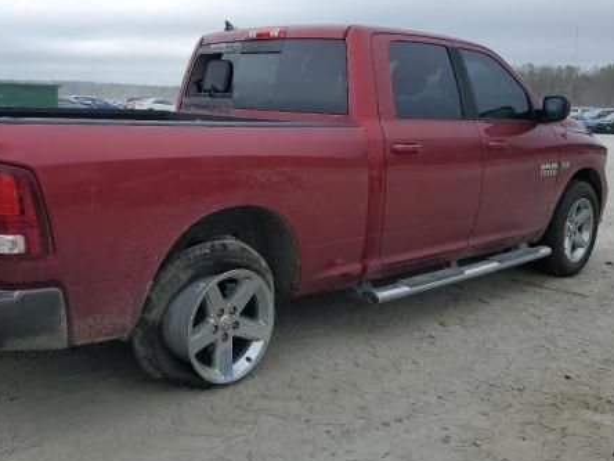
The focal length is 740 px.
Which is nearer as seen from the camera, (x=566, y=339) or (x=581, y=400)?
(x=581, y=400)

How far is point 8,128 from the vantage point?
273 centimetres

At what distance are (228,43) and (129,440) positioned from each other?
9.56ft

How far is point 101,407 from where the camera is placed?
3.48 meters

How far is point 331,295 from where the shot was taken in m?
5.42

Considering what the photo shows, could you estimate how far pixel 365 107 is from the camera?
4.19m

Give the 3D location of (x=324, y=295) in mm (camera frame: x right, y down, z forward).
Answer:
(124, 473, 5400)

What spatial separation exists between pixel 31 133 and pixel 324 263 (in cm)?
183

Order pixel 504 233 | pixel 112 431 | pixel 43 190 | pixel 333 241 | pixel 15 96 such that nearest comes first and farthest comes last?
1. pixel 43 190
2. pixel 112 431
3. pixel 333 241
4. pixel 504 233
5. pixel 15 96

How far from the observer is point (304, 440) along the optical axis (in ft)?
10.7

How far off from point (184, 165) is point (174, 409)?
1.18 metres

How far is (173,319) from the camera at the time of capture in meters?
3.43

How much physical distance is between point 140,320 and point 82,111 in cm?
207

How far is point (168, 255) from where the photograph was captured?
11.3 ft

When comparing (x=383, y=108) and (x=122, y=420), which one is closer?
(x=122, y=420)

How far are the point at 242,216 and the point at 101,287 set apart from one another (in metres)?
0.96

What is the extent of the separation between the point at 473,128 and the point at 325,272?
1.55m

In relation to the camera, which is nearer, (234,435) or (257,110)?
(234,435)

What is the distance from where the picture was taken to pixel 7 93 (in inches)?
588

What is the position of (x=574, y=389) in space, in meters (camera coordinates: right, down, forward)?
(1.39, 0.83, 3.95)

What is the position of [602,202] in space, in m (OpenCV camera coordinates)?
(2.56, -0.24, 6.59)

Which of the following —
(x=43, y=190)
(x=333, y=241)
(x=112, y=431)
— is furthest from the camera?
(x=333, y=241)

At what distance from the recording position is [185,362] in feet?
11.6
